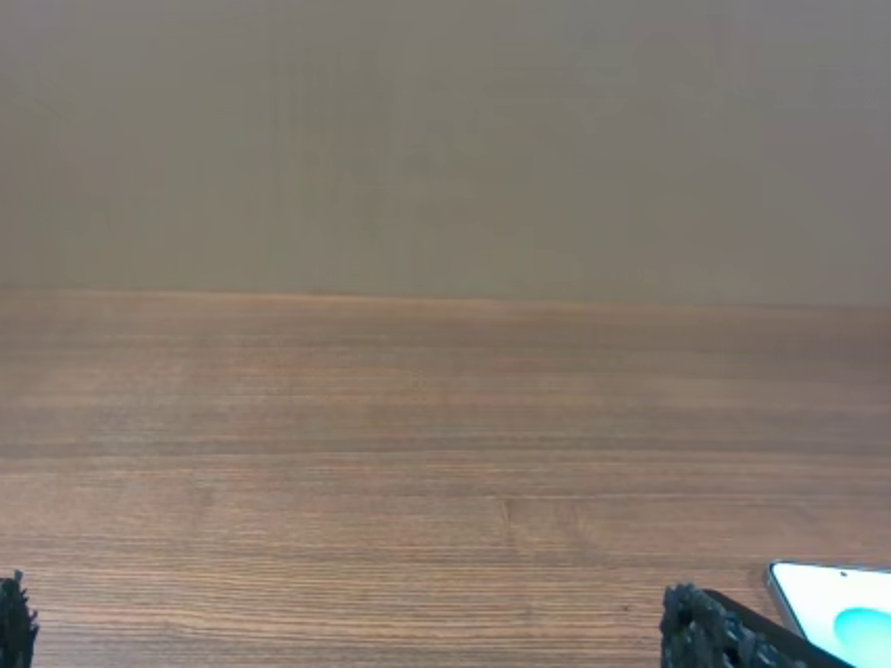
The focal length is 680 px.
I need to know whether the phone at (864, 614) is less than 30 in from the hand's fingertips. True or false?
true
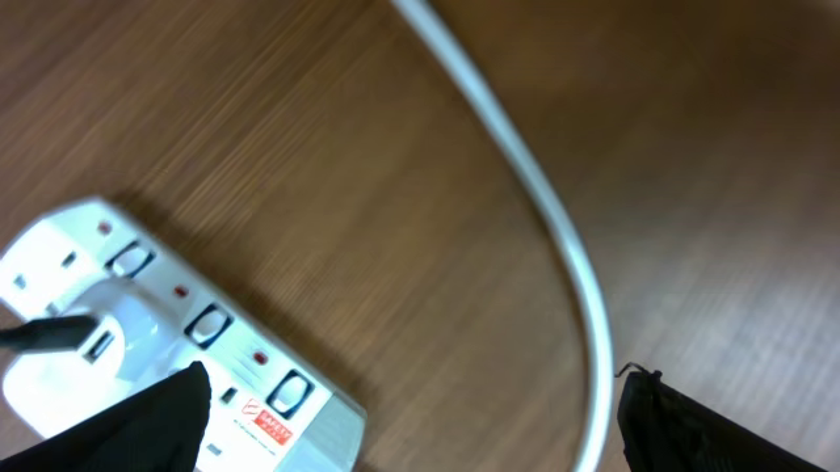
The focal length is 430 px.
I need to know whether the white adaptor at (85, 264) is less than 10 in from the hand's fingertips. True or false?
true
